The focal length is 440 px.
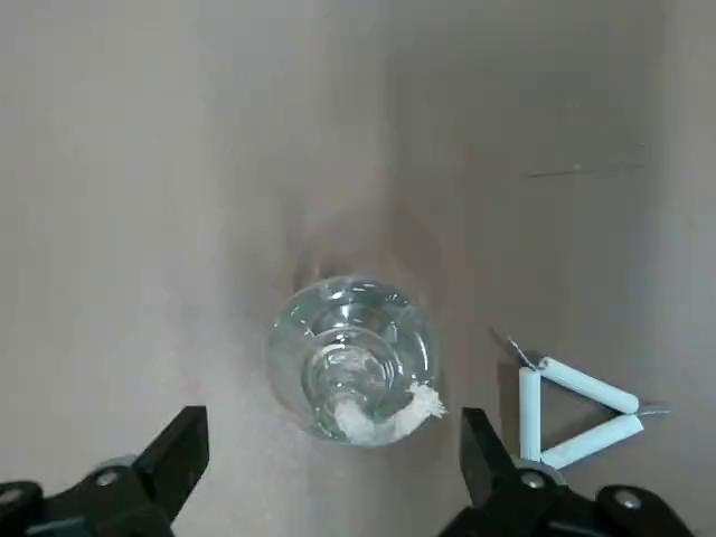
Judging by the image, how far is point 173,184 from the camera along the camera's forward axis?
0.745 ft

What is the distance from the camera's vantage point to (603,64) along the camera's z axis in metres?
0.213

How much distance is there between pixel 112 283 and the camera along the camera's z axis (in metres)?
0.237

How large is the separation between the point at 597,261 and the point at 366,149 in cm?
13.6

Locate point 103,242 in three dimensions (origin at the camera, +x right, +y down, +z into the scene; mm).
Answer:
(-139, -18, 233)

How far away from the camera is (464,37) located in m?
0.212

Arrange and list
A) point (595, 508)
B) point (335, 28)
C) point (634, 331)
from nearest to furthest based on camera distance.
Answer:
point (595, 508)
point (335, 28)
point (634, 331)

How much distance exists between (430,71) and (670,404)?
0.225 m

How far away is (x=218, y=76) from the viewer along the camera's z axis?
0.715 ft

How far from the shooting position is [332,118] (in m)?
0.220

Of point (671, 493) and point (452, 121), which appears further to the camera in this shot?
point (671, 493)

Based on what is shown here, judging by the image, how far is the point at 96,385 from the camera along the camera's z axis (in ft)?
0.809

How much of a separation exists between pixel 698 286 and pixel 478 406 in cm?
13.4

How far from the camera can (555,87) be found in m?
0.215

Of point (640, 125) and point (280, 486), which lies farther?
point (280, 486)

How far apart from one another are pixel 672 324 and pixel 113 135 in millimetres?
315

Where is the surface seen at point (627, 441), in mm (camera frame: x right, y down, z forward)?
(153, 95, 246)
